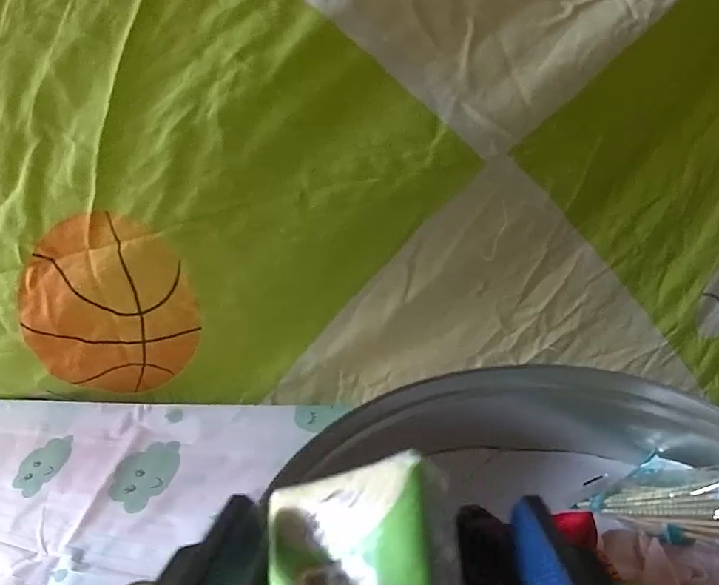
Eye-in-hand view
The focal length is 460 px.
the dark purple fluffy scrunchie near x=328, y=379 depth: Not visible
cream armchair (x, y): Cream armchair not visible
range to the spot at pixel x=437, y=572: 0.084 m
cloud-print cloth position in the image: x=28, y=512
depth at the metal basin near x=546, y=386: 0.235 m
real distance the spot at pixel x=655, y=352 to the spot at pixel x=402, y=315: 0.203 m
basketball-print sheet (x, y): x=324, y=141
